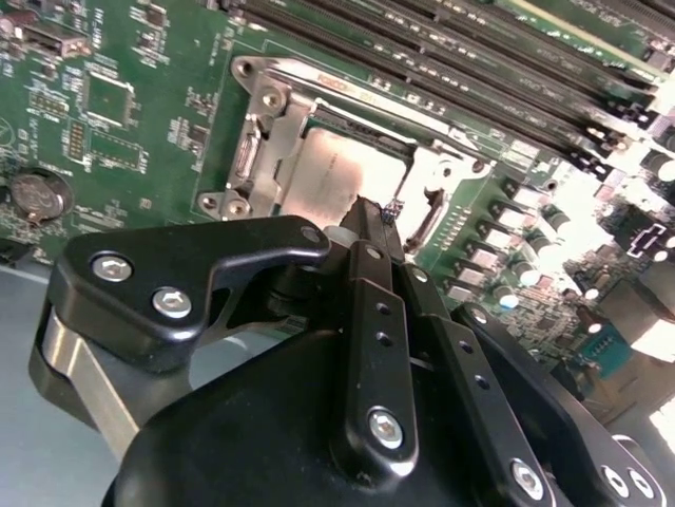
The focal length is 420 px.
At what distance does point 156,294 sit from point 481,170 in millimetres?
133

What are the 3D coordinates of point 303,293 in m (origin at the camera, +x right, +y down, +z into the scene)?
(-0.009, 0.011, 0.110)

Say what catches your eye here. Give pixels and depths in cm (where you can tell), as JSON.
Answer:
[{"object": "bent wire locking lever", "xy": [427, 221]}, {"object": "cpu cover", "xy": [269, 138], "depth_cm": 15.2}]

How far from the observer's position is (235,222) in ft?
0.34

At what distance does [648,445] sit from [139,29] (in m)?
0.26

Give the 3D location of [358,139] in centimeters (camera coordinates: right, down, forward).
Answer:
(0.8, -4.0, 15.2)

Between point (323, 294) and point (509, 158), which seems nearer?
point (323, 294)

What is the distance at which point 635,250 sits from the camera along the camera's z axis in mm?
166

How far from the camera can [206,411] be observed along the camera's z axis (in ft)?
0.20

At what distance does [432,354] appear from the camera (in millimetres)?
94

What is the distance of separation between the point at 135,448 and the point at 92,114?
144mm

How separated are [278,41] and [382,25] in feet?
0.12

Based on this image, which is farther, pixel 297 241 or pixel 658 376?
pixel 658 376

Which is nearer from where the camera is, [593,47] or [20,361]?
[593,47]

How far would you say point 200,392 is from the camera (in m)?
0.07

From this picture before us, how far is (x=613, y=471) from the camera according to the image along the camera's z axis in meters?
0.08

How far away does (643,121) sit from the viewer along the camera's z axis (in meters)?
0.14

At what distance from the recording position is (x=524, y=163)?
16.2 cm
